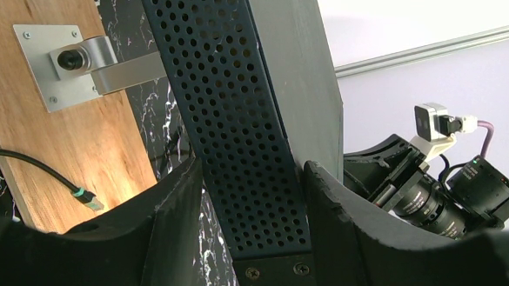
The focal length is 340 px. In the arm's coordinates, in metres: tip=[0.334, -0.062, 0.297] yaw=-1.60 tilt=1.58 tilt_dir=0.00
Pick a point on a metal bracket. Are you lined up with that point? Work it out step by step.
Metal bracket: pixel (75, 69)
Spot straight below the gripper: (254, 168)
Gap right in the picture ~ 0.045 m (measured parallel to the ground, though from here the point appears left of the landing spot)
Gap up in the picture ~ 0.224 m
Picture right, in the arm's axes = (cos(yaw), sin(yaw)) = (cos(-1.60), sin(-1.60)) = (-0.029, -1.000)
Picture up, in the arm's axes = (-sin(yaw), cos(yaw)) = (1.000, -0.029)
Move = gap right * picture right + gap up * picture up = 0.045 * (-0.029, -1.000) + 0.224 * (1.000, -0.029) = (0.223, -0.051) m
Target = tip + move = (0.334, -0.062) + (0.223, -0.051) = (0.557, -0.113) m
Length of the move = sqrt(0.223**2 + (-0.051)**2) = 0.229 m
Lined up (within 0.02 m)? 0.229 >= 0.02, so no
